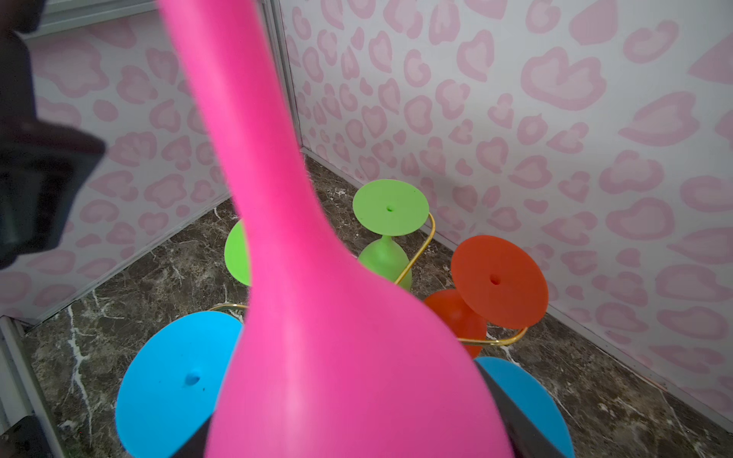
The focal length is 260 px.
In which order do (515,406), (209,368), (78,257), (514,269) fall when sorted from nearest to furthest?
(515,406)
(209,368)
(514,269)
(78,257)

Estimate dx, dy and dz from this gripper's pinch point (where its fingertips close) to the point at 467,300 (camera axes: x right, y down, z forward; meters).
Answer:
(0.078, -0.001, 0.098)

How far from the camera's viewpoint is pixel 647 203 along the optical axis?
0.37m

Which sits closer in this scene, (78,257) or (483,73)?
(483,73)

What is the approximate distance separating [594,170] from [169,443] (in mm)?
548

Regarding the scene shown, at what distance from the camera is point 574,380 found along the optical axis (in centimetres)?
47.6

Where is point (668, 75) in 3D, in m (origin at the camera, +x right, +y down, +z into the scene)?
(0.346, -0.165, 0.291)

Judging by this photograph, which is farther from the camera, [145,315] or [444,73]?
[145,315]

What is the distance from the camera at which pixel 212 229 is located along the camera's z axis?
2.085 ft

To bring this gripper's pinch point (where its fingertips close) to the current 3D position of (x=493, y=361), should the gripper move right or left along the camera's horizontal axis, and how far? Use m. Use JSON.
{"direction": "right", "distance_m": 0.085}

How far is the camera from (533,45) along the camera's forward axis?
351 mm

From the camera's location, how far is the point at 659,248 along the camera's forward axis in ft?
1.27

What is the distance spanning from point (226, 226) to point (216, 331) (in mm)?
535

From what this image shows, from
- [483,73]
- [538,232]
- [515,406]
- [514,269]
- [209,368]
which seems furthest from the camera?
[538,232]

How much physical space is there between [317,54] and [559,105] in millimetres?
497

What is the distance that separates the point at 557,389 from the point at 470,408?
577 mm

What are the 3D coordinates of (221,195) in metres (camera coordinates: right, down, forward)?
(-0.419, -0.095, 0.749)

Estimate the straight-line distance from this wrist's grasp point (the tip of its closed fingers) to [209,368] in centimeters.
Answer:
12.1

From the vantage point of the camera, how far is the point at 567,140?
0.39 metres

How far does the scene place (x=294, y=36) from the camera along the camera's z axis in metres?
0.60

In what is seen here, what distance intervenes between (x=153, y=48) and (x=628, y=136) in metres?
0.79

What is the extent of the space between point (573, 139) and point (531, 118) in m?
0.07

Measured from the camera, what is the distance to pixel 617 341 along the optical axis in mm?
521

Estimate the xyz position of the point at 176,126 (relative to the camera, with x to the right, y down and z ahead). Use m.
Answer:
(-0.421, -0.218, 0.574)

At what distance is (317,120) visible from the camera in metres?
0.73

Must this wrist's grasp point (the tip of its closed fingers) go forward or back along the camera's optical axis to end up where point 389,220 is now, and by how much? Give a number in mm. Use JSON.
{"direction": "forward", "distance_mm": 150}
